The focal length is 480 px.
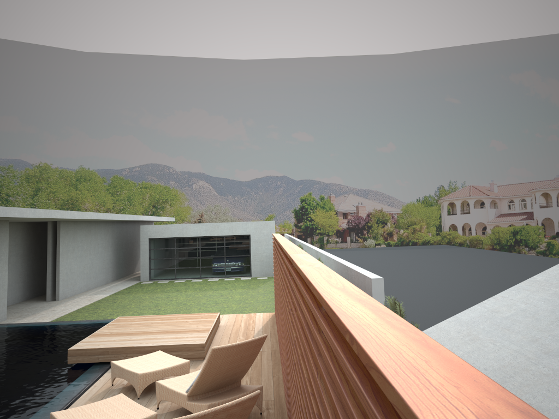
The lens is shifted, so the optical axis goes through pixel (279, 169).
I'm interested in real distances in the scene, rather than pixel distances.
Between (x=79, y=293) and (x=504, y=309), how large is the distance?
54.2 ft

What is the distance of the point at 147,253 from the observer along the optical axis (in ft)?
79.4

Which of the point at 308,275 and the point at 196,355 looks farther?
the point at 196,355

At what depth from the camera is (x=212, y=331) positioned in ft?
26.9

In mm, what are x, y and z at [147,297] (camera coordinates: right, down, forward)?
(-5043, 4880, 18378)

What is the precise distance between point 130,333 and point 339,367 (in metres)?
7.45

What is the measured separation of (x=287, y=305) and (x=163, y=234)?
20.9 metres

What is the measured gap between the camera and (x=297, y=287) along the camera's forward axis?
10.0 ft

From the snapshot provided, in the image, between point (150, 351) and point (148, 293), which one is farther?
point (148, 293)

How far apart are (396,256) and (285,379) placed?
37.0 meters

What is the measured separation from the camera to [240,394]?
4848 millimetres

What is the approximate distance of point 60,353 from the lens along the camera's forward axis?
7.81 m

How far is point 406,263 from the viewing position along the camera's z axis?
34082mm

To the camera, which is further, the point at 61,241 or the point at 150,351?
the point at 61,241

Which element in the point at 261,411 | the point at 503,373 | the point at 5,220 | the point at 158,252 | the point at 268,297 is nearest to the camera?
the point at 261,411

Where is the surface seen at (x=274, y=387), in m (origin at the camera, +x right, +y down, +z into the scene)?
(-0.06, 2.64, 5.83)

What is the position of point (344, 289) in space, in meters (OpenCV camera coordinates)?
(0.23, 0.42, 1.67)

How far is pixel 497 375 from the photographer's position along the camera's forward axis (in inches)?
304

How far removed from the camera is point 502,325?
944 centimetres

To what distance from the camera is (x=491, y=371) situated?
7919 millimetres

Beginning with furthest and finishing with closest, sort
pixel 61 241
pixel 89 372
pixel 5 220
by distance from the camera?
1. pixel 61 241
2. pixel 5 220
3. pixel 89 372

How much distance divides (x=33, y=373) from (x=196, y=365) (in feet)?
7.55

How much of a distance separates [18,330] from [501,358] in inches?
362
